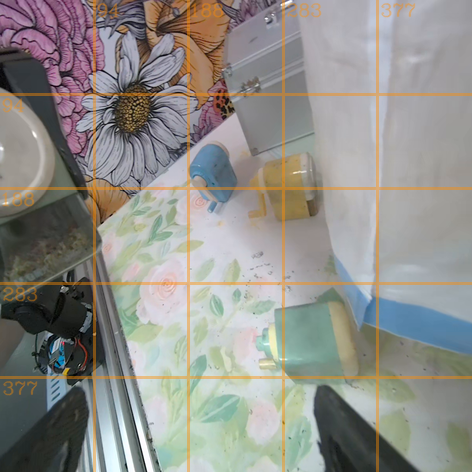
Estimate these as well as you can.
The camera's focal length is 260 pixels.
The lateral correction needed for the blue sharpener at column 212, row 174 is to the right.
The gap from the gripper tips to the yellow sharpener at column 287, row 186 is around 321 mm.
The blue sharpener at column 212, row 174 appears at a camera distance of 445 mm.
